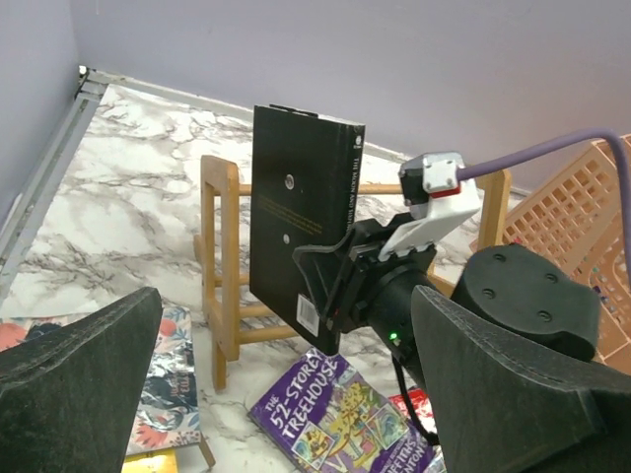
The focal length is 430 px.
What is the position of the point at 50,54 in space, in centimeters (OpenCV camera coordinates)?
(-39.4, -27.1, 62.2)

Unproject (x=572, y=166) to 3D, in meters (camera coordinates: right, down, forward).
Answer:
(0.366, -0.100, 0.613)

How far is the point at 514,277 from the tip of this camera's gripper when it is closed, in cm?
13.5

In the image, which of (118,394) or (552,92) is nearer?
(118,394)

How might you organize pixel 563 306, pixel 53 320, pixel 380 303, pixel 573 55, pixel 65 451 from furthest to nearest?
pixel 573 55 → pixel 53 320 → pixel 380 303 → pixel 563 306 → pixel 65 451

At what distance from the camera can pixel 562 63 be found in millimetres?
719

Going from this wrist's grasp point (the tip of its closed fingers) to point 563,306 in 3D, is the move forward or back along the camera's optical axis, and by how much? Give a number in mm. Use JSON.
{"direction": "forward", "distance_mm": 60}

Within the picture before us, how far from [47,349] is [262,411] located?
44.9cm

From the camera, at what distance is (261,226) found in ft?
1.49

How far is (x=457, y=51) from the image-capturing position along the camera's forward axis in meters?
0.70

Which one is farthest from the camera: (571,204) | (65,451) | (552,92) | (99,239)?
(552,92)

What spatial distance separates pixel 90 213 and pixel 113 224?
3.6 centimetres

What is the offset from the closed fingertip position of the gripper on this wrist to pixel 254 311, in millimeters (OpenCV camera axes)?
(-66, 74, 388)

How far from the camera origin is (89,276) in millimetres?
535

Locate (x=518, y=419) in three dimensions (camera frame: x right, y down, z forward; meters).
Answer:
(0.037, 0.033, 0.077)

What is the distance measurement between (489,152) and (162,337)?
2.455ft

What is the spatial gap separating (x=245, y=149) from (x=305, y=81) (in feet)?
0.53

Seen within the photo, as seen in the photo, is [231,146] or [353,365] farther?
[231,146]

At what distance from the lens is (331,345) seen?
0.39m

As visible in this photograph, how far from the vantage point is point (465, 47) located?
701mm

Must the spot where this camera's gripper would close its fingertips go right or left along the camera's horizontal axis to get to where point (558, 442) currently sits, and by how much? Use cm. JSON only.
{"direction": "right", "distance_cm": 4.8}

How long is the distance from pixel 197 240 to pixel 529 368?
0.56 metres

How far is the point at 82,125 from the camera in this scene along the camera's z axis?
2.190 ft

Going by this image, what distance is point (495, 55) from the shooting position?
2.332 feet

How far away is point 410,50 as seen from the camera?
2.320 feet

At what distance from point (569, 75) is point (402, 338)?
674 millimetres
